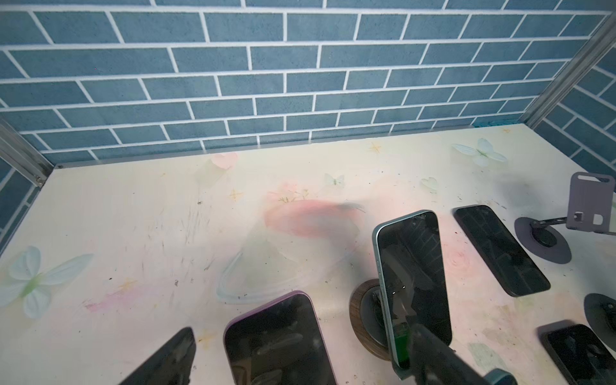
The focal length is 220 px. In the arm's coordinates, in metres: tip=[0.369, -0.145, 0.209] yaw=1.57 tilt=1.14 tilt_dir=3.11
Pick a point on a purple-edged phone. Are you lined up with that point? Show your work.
Purple-edged phone: at (276, 340)
Going straight down, the gripper lands at: (289, 361)
Error right in the picture ~ -0.010 m
Error up in the picture ~ 0.012 m
Picture right, in the arm's axes = (cos(yaw), sin(yaw)) = (cos(1.57), sin(1.57)) = (0.001, 1.000)
Picture up, in the arm's axes = (-sin(yaw), cos(yaw)) = (-1.000, 0.001)
Move = error right * picture right + error up * picture up = -0.010 * (0.001, 1.000) + 0.012 * (-1.000, 0.001) = (-0.012, -0.010) m
New position = tip + move = (0.369, -0.145) + (-0.012, -0.010) = (0.357, -0.155) m
Distance to move = sqrt((-0.012)**2 + (-0.010)**2) = 0.016 m
Lined up (within 0.02 m)? 0.016 < 0.02, so yes
